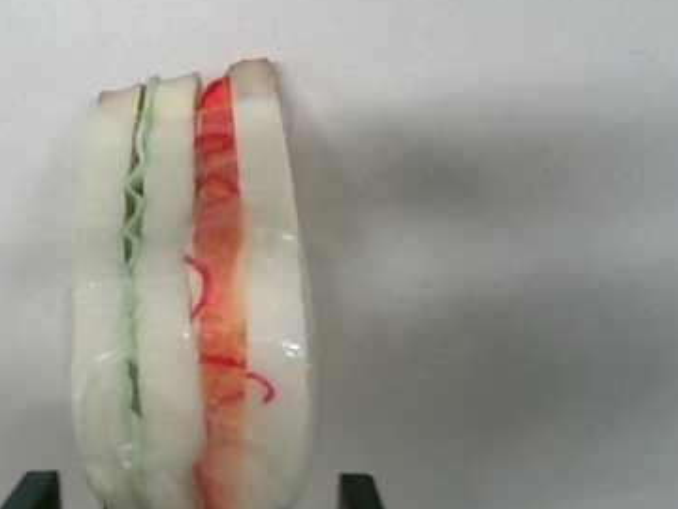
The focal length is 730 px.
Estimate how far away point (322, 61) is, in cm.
18.8
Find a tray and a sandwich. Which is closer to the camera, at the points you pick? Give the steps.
Tray: pixel (552, 181), depth ~ 19.4 cm
Sandwich: pixel (198, 408), depth ~ 14.4 cm
Depths: 14.4 < 19.4
Closer: sandwich
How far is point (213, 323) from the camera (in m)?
0.142
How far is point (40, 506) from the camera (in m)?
0.141
